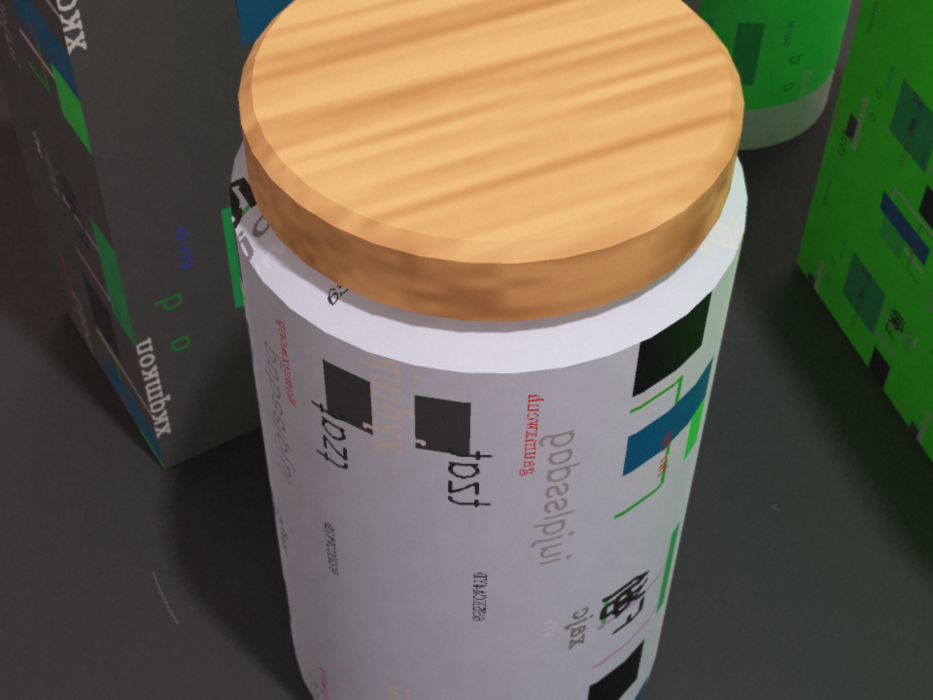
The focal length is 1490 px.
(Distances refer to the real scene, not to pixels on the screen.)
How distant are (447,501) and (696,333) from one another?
0.04 meters

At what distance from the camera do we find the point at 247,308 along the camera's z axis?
0.765 feet

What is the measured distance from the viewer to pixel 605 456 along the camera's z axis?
22.4 cm

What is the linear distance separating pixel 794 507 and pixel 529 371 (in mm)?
165

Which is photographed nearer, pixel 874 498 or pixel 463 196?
pixel 463 196

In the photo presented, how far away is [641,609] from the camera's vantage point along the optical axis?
0.27m

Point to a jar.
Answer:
(484, 330)

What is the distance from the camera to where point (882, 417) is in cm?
36.9

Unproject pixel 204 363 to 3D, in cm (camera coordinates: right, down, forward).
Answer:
(-5.9, 0.3, 33.7)

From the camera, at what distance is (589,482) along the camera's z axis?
0.746ft

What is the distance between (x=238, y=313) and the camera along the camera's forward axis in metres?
0.33

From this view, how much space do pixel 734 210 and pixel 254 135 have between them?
0.07m

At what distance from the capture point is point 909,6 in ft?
1.06

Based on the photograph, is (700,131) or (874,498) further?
(874,498)

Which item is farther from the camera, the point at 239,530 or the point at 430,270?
the point at 239,530

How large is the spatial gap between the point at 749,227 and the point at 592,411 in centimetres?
21.3

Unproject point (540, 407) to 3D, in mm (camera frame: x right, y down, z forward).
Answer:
(10, 8, 210)

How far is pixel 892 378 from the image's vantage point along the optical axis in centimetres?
36.8
